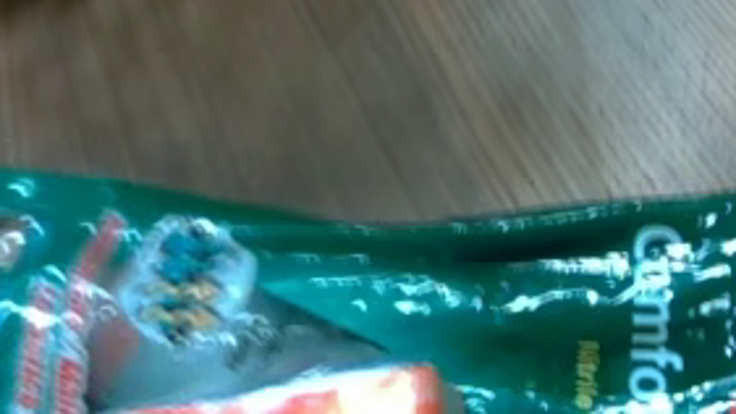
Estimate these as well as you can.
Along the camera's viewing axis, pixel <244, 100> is 10 in out.
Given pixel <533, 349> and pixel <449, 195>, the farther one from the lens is pixel <449, 195>.
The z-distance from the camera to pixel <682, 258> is 7 in.
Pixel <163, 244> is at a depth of 8 in.
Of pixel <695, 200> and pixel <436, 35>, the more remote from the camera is pixel <436, 35>.
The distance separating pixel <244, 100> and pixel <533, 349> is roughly 5 in.
